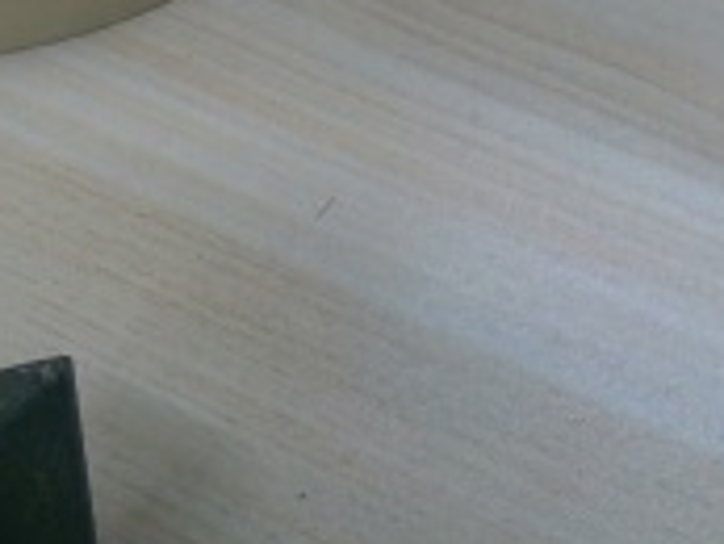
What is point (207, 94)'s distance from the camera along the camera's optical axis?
0.428 ft

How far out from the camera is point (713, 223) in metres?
0.113

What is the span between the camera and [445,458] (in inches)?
3.94

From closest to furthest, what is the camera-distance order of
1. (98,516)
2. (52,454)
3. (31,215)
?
(52,454), (98,516), (31,215)

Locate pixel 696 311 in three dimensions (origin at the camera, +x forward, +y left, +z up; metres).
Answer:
(0.106, -0.040, -0.005)

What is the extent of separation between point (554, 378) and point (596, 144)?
0.115 ft

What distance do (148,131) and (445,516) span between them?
0.067 m

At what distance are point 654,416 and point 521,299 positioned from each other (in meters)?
0.021

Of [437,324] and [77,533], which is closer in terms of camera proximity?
[77,533]

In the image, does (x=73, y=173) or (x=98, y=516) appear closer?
(x=98, y=516)

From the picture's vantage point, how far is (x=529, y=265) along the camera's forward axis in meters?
0.112

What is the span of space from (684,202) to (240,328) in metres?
0.058

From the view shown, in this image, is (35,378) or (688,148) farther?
(688,148)

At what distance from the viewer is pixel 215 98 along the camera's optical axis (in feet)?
0.425

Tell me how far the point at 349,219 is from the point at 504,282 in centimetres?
2.2

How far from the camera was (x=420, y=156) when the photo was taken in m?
0.122

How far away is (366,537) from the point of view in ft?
0.316

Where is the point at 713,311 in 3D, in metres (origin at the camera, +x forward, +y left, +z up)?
(0.106, -0.042, -0.005)

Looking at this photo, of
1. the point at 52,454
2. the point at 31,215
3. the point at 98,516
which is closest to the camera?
the point at 52,454

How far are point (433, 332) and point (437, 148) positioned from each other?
0.090 ft

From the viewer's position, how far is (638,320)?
106mm

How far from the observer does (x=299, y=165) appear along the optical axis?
0.123m

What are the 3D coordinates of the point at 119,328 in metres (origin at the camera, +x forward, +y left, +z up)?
(0.112, 0.029, -0.007)
